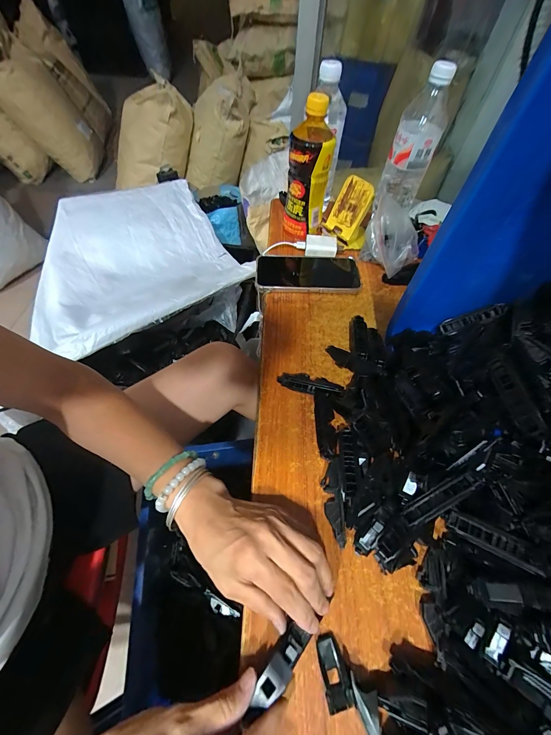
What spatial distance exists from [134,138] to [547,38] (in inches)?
56.86

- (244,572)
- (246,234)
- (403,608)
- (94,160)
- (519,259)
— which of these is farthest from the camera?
(94,160)

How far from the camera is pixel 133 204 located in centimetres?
82.0

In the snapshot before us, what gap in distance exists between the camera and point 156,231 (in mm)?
828

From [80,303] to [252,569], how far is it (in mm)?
706

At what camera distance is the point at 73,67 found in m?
1.871

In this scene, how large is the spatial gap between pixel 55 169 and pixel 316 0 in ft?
5.824

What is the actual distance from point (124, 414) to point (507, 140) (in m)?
0.394

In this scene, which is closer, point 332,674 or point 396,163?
point 332,674

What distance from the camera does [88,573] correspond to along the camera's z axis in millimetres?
419

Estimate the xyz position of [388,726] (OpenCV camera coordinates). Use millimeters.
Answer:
(82, 259, 211)

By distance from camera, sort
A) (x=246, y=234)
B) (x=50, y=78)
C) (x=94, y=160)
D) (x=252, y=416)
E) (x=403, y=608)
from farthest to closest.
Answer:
(x=94, y=160) > (x=50, y=78) > (x=246, y=234) > (x=252, y=416) > (x=403, y=608)

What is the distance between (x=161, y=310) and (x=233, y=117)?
34.34 inches

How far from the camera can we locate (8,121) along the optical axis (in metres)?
1.550

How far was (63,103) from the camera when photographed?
1.675 m

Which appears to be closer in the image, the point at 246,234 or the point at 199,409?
the point at 199,409

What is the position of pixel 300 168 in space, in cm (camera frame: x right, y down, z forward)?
(3.9, -30.5, 44.8)

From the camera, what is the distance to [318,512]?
0.288 m

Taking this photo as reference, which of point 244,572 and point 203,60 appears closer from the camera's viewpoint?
point 244,572

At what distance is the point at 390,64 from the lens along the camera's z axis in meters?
1.246

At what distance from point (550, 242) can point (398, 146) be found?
0.930 ft

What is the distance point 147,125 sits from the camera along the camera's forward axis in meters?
1.130

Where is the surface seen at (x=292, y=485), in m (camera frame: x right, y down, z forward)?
(0.018, 0.122, 0.303)
